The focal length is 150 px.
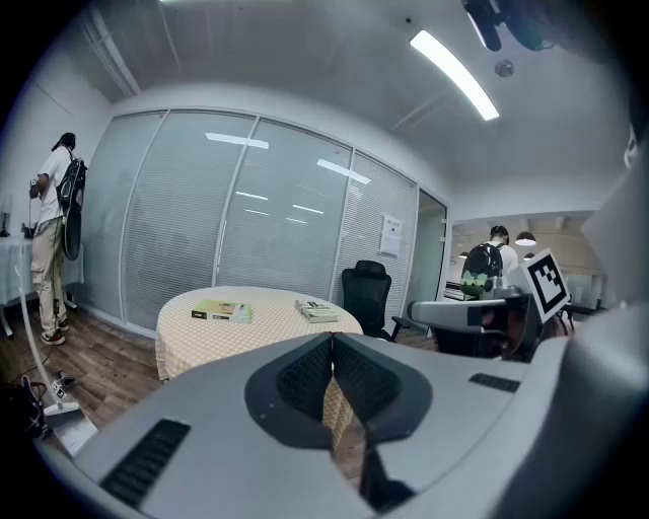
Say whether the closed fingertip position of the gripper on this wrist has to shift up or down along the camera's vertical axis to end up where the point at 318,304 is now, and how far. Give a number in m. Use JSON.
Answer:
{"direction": "down", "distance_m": 0.231}

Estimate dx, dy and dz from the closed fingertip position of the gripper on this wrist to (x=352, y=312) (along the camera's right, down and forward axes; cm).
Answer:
(24.5, 48.4, 133.9)

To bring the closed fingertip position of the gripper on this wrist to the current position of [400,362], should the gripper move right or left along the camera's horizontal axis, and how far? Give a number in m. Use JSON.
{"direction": "right", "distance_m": 0.027}

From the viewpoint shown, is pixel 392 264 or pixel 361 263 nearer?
pixel 361 263

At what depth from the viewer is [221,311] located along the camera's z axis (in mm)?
555

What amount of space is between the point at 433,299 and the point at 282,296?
2.524 metres

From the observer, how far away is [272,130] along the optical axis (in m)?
1.226

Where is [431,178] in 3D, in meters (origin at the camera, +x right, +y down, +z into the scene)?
(1.688, -1.282, 2.026)

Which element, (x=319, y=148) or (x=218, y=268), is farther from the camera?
(x=319, y=148)

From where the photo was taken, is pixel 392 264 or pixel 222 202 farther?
pixel 392 264

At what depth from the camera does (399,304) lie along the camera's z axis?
190.5cm

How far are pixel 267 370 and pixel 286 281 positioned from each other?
4.501 ft

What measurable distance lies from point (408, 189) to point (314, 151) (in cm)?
135.0

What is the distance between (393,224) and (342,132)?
126.9 centimetres

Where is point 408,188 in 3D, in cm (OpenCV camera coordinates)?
(113.3, -97.9, 187.8)

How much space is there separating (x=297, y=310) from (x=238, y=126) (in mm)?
1767

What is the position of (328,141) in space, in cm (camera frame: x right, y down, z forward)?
(1.5, -128.2, 143.9)

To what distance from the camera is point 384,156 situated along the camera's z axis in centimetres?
169.3

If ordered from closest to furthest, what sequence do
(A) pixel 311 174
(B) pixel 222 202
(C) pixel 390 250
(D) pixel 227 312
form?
(D) pixel 227 312
(B) pixel 222 202
(A) pixel 311 174
(C) pixel 390 250

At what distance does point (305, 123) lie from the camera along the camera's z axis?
1.329 m

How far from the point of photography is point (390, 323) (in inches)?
73.75

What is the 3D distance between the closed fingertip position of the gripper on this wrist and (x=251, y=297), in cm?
94.5

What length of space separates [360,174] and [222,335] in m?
1.839

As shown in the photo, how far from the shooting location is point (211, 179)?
1078 millimetres

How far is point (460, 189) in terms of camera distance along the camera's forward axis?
84.25 inches

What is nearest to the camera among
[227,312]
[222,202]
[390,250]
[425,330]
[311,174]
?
[227,312]

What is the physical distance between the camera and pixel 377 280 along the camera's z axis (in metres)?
1.502
